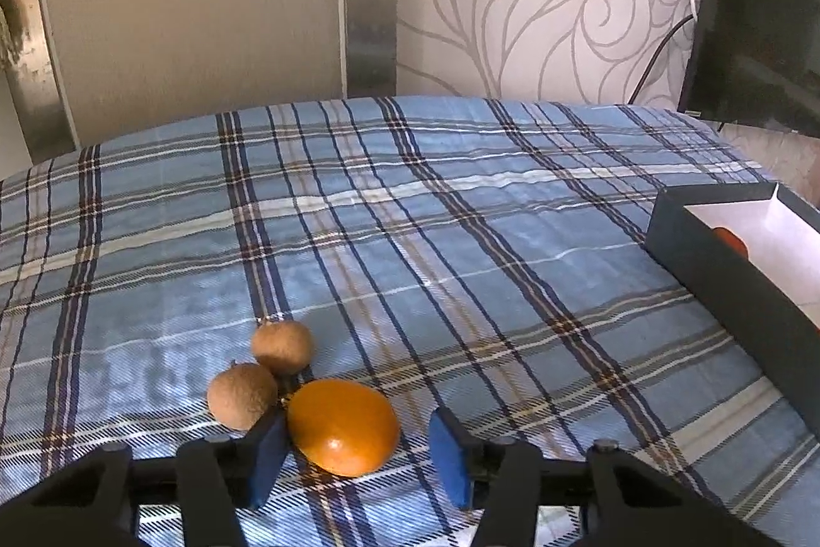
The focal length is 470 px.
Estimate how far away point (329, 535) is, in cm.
14.0
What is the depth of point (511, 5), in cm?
46.9
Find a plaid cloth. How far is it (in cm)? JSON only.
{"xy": [457, 252], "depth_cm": 25.0}
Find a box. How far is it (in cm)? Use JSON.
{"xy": [751, 284], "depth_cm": 17.5}
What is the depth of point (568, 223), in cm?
27.1
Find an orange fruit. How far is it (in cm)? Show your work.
Pixel: (341, 423)
Opposite edges: (289, 400), (393, 451)
Size in pixels = √((393 − 289)² + (451 − 400)²) = 116 px
True size ≈ 3.8 cm
Depth = focal length × true size / size in pixels = 470 × 3.8 / 116 = 15.4 cm
